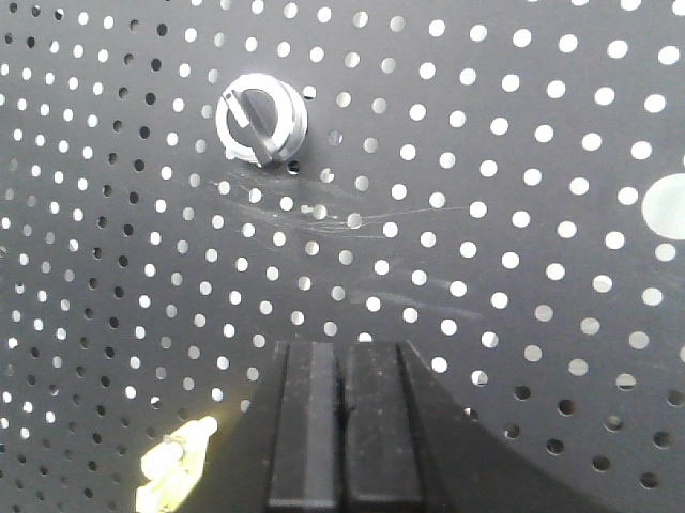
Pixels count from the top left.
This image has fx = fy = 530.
(1) How far is the point at (598, 479) from where the picture was taken (centimetres)? Answer in a sentence.
Solution: The estimated depth of the point at (598, 479) from the camera is 20.3 centimetres.
(2) How far away from the viewer does the dark lever near (260, 119) sit (centimetres)? Tell me briefly.
Solution: The dark lever near (260, 119) sits 22.8 centimetres from the camera.
(3) Where along the depth axis is the point at (291, 193), counting from the camera (centimetres)? Answer in a sentence.
Solution: In camera coordinates, the point at (291, 193) has a depth of 23.8 centimetres.
(4) Could you estimate how far the point at (441, 351) is from the camera (centimetres)? Answer in a sentence.
Solution: From the look of it, the point at (441, 351) is 22.0 centimetres from the camera.
(5) Which of these two is further from the camera: the point at (355, 28), the point at (305, 389)? Answer in a sentence.
Solution: Of the point at (355, 28) and the point at (305, 389), the one sitting further away is the point at (355, 28).
(6) How far away does the point at (187, 270) sit from the point where this was shot (centimetres)? Tell me briefly.
Solution: The point at (187, 270) is at a depth of 25.8 centimetres.
(7) camera to the point at (309, 167) distance pls
Report lengths in centimetres. Answer in a sentence.
Solution: Relative to the camera, the point at (309, 167) sits at a depth of 23.5 centimetres.
